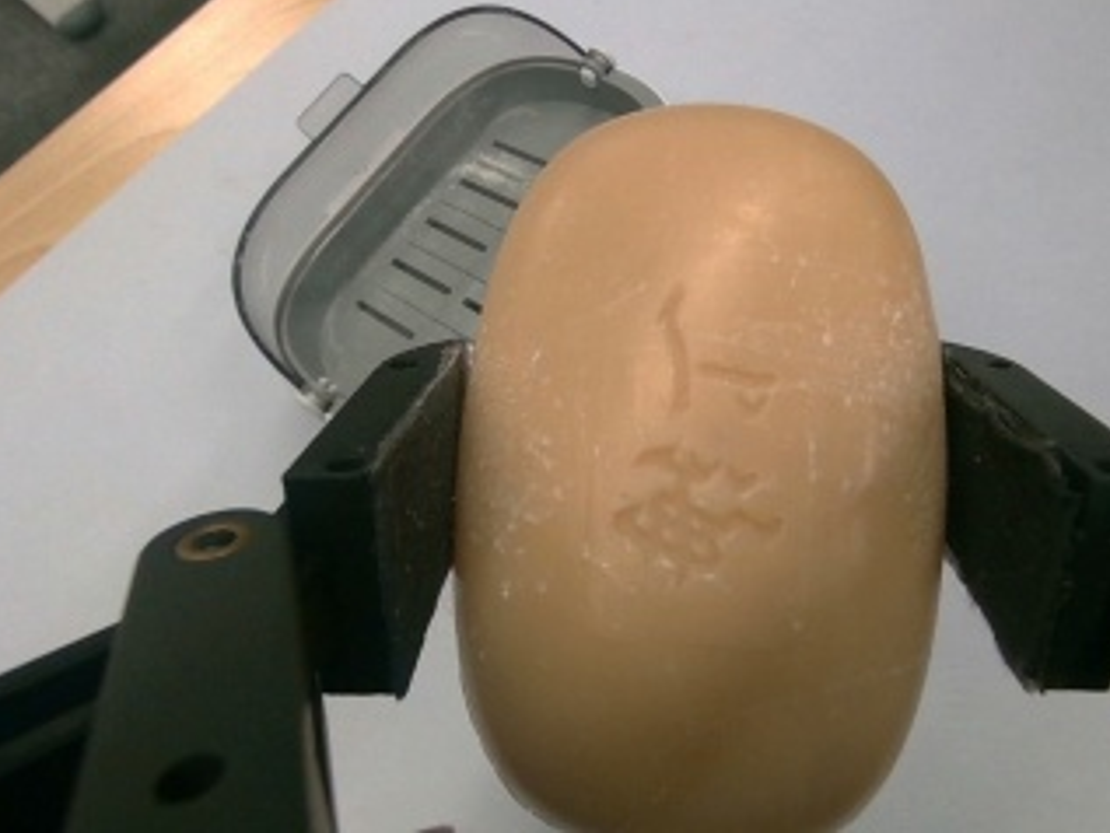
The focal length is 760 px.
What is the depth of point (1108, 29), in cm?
27.0
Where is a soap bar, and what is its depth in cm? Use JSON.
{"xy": [698, 554], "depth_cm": 7.9}
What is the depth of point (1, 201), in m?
0.296
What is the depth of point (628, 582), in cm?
7.9
